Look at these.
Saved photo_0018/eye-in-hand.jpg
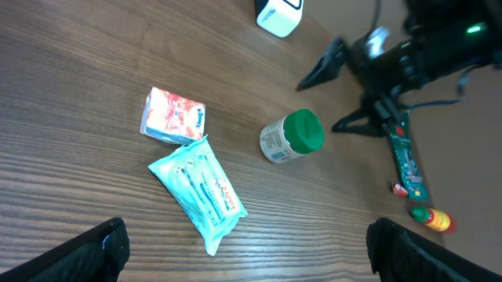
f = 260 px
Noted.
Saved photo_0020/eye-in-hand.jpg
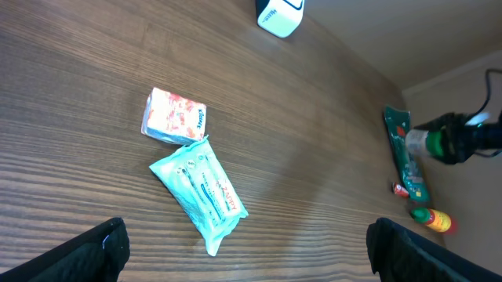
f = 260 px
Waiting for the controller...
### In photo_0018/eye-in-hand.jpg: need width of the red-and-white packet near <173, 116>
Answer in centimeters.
around 7.2 cm

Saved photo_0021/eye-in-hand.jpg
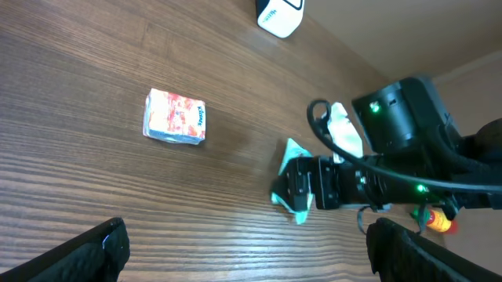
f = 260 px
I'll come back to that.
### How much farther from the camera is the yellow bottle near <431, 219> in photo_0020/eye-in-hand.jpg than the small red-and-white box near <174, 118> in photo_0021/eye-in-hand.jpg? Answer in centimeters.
35.1 cm

